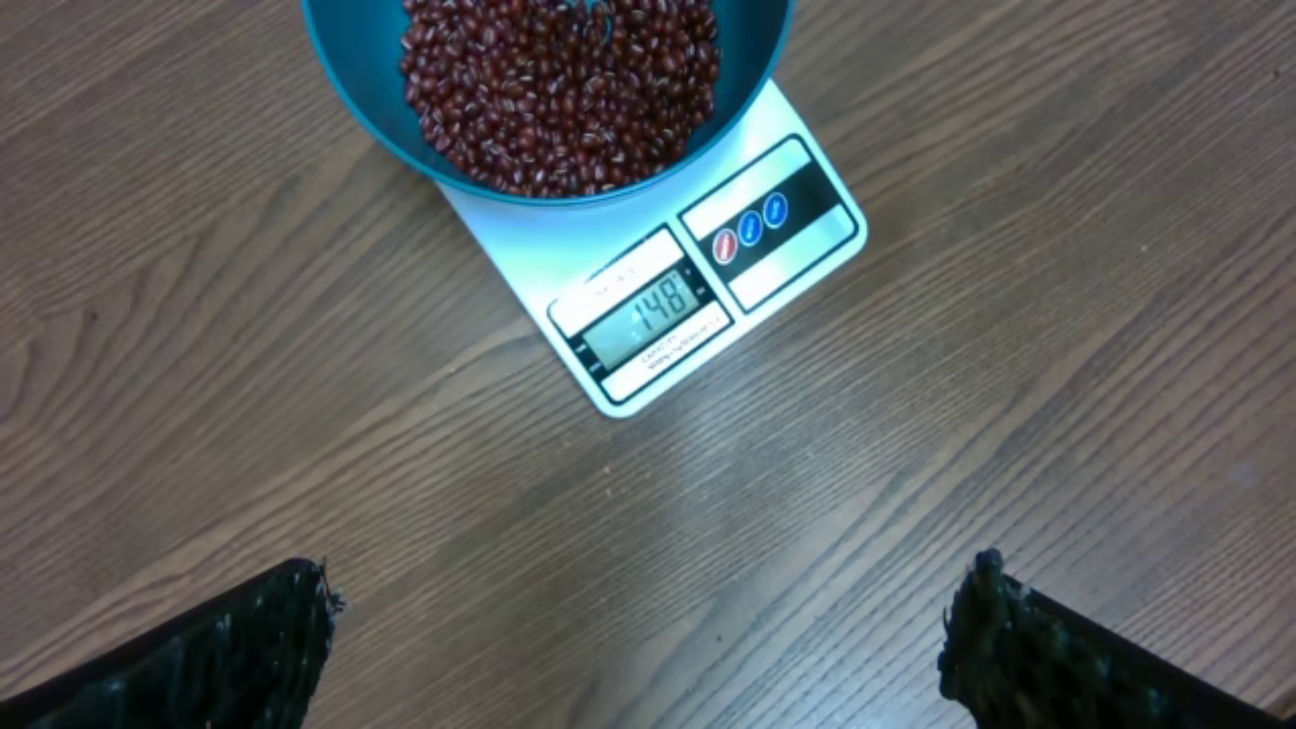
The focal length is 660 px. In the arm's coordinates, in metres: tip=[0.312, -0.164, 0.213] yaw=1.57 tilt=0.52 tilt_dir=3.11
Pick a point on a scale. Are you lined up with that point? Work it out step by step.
Scale: pixel (788, 203)
Spot straight below the gripper: (639, 465)
Offset right in the image ≈ 0.068 m
Offset up in the image ≈ 0.122 m
Image right, in the arm's axes = (cos(yaw), sin(yaw)) = (cos(1.57), sin(1.57)) = (0.001, 1.000)
Image up, in the arm's axes = (-sin(yaw), cos(yaw)) = (-1.000, 0.001)
Move = offset right × image right + offset up × image up = 0.068 × (0.001, 1.000) + 0.122 × (-1.000, 0.001) = (-0.122, 0.068) m
New position = tip + move = (0.312, -0.164) + (-0.122, 0.068) = (0.190, -0.096) m
Distance to move = √((-0.122)² + 0.068²) = 0.140 m
Lined up (within 0.02 m)? 0.140 ≥ 0.02, so no
